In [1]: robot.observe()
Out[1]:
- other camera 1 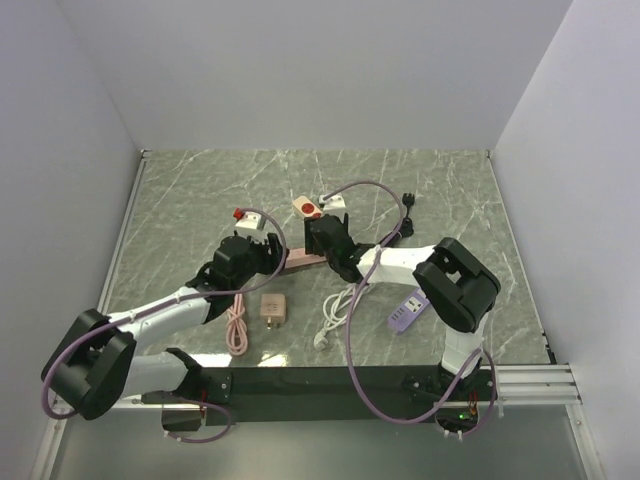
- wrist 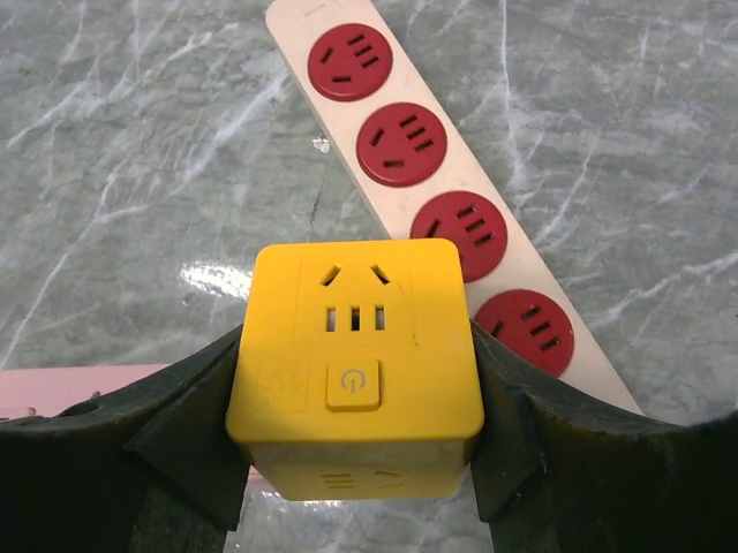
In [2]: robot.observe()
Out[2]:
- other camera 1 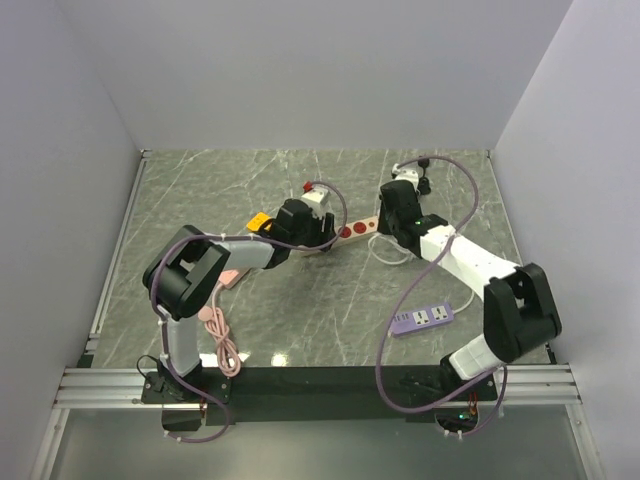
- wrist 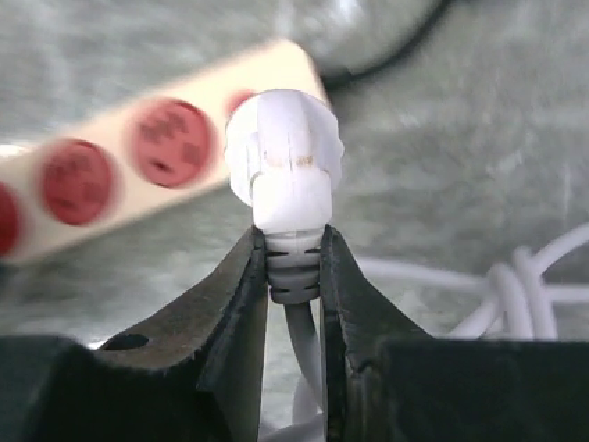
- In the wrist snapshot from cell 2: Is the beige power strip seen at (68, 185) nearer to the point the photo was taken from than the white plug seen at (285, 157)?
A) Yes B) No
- B
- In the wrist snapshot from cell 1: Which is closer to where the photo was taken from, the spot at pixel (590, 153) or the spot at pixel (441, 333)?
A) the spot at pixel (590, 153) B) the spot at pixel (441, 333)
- B
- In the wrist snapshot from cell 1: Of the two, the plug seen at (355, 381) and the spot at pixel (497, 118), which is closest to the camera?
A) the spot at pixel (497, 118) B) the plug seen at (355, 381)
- B
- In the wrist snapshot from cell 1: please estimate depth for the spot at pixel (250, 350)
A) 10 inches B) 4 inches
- B
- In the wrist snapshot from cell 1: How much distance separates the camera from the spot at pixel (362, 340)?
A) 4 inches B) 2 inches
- A
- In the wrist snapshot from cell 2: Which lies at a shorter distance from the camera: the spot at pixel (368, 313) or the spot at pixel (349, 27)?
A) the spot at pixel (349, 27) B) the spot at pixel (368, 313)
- B
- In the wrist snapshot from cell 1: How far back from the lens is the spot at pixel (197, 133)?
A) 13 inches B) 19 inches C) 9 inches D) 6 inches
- C
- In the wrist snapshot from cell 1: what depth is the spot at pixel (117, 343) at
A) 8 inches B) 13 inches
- A
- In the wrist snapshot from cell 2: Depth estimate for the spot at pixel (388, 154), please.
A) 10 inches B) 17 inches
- A
